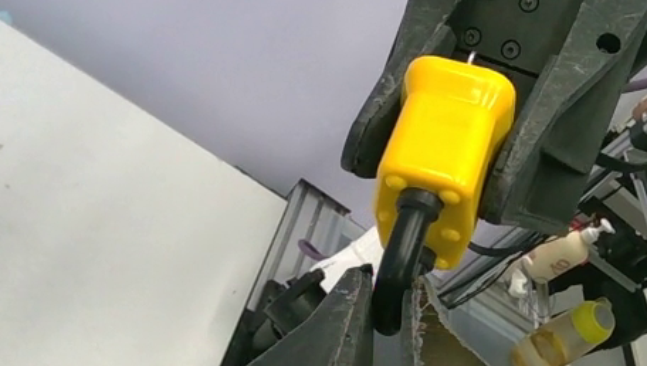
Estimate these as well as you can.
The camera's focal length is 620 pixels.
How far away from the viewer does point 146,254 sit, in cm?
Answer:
It's about 72.4 cm away.
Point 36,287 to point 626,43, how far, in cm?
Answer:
That's roughly 60.2 cm.
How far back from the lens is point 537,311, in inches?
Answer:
The camera is 43.4 in from point 537,311.
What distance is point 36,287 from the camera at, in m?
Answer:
Around 0.633 m.
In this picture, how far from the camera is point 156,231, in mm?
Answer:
Maybe 754 mm.
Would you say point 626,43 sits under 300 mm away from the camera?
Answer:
Yes
